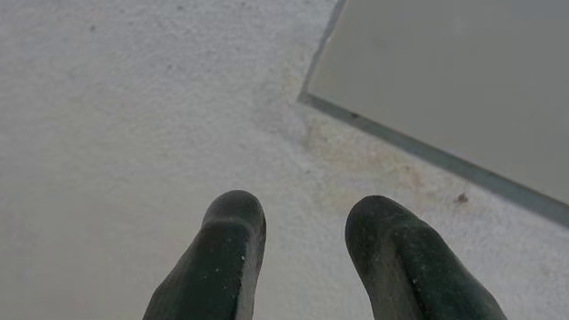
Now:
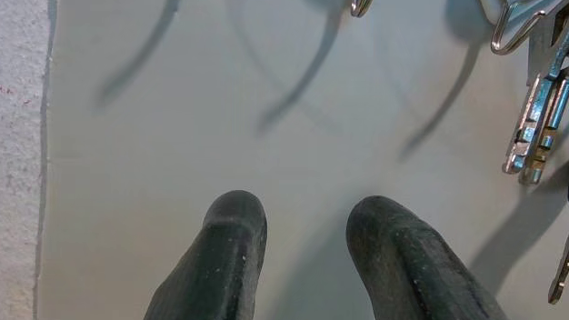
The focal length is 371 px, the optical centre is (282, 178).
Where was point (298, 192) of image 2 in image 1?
out of view
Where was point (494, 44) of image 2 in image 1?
out of view
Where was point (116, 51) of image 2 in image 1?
out of view
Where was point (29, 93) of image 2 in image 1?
out of view
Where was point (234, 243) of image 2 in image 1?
on the gripper
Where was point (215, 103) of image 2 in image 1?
out of view
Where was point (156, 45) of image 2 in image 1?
out of view
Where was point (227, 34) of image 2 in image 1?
out of view
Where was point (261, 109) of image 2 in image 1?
out of view
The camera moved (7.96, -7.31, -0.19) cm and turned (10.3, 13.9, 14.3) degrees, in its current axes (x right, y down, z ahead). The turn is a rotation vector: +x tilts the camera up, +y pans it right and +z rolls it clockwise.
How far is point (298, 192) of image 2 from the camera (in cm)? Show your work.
Same point in image 1: out of view, so can't triangulate
Depth ~ 16.3 cm
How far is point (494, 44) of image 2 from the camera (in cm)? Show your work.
Same point in image 1: out of view, so can't triangulate
Depth ~ 15.1 cm
